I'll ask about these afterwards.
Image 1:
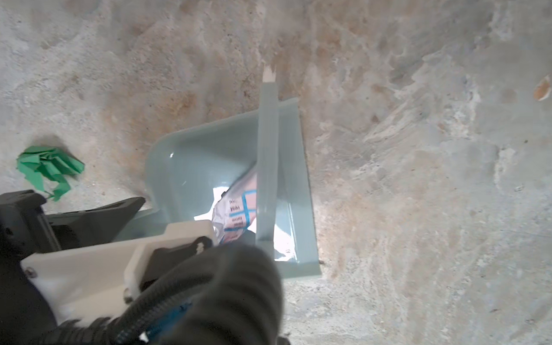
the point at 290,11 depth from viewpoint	19.3 centimeters
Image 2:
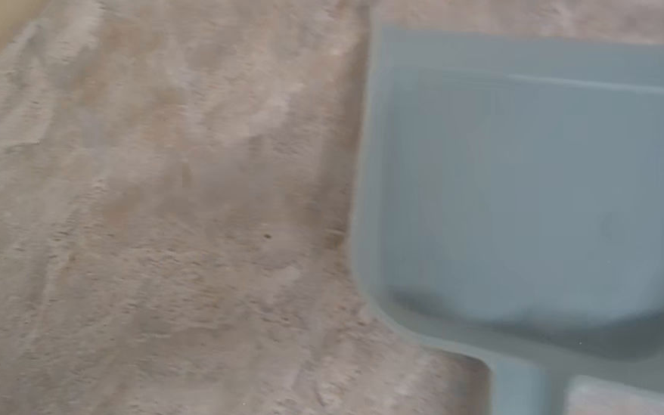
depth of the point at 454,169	20.0 centimeters
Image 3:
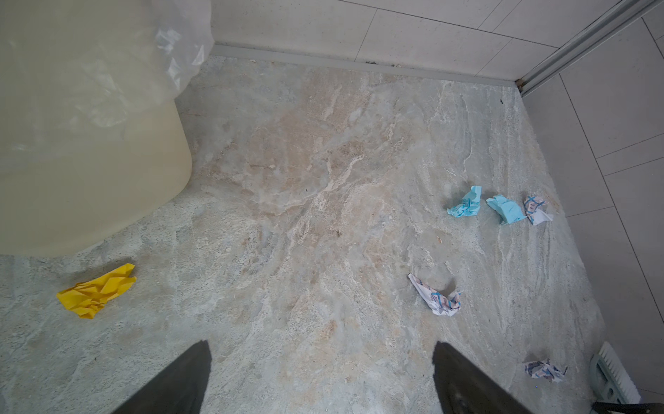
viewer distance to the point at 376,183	38.3 centimeters
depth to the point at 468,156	47.1 centimeters
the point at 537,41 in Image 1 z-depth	17.3 centimeters
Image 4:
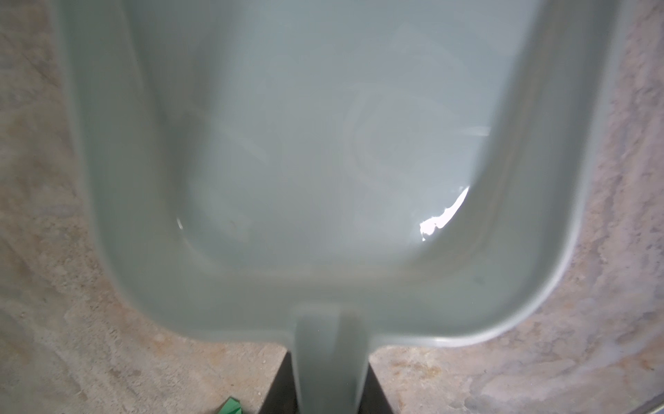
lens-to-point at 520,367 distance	13.6 centimeters
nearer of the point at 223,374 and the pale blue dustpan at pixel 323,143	the pale blue dustpan at pixel 323,143
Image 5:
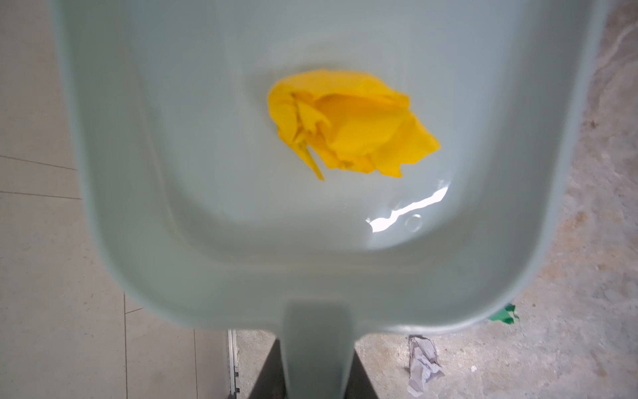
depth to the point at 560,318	29.8 centimeters
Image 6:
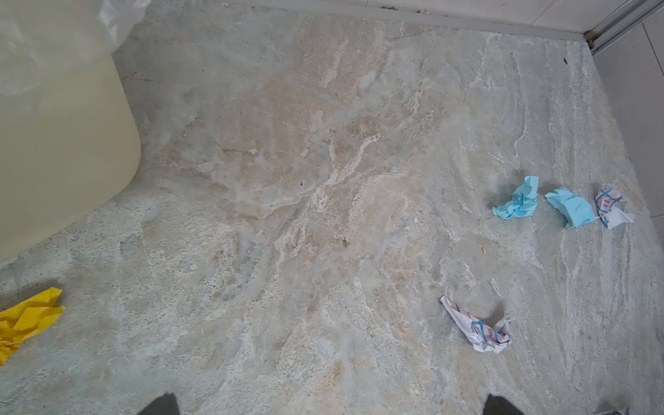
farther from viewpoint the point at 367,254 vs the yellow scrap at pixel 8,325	the point at 367,254
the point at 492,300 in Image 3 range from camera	39.2 centimeters
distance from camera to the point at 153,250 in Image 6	27.9 centimeters
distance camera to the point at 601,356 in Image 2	19.1 centimeters
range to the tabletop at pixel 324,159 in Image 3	36.4 centimeters
